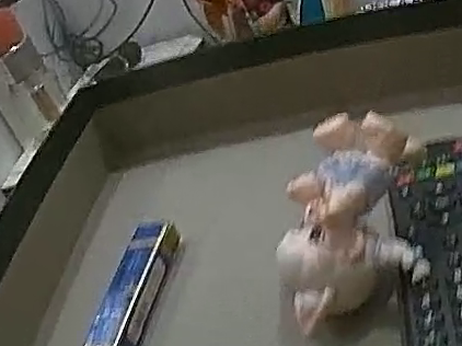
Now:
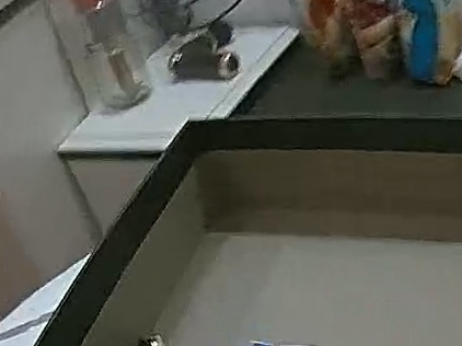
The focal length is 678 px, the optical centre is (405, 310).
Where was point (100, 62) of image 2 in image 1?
[24, 100]
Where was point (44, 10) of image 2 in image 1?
out of view
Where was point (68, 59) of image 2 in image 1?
out of view
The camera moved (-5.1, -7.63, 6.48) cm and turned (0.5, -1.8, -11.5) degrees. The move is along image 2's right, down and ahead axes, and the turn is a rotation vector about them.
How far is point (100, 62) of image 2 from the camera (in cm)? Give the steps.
In image 1: (24, 100)
Lens distortion: too large to triangulate
Depth by eye ≈ 98.9 cm
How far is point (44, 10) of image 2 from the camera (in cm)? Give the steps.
In image 1: out of view, so can't triangulate
Depth by eye ≈ 91.1 cm
